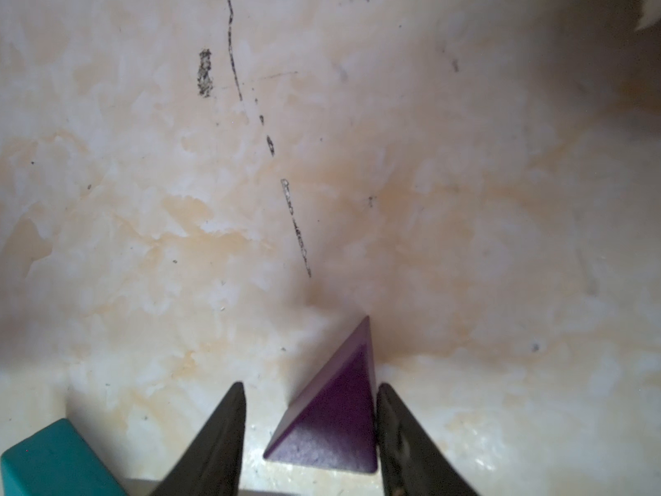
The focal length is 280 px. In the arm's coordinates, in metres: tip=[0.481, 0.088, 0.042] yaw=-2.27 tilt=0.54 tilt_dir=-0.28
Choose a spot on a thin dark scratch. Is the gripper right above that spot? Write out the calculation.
Thin dark scratch: at (284, 183)
Spot straight below the gripper: (306, 402)
Error right in the picture: about -0.017 m
Error up in the picture: about 0.077 m
Picture right, in the arm's axes = (cos(yaw), sin(yaw)) = (cos(-2.27), sin(-2.27)) = (-0.644, -0.765)
Picture up, in the arm's axes = (-sin(yaw), cos(yaw)) = (0.765, -0.644)
Move = error right * picture right + error up * picture up = -0.017 * (-0.644, -0.765) + 0.077 * (0.765, -0.644) = (0.070, -0.037) m
Target = tip + move = (0.481, 0.088) + (0.070, -0.037) = (0.551, 0.051) m
Distance to move = sqrt(0.070^2 + (-0.037)^2) = 0.079 m
Lined up (within 0.02 m)? 0.079 >= 0.02, so no
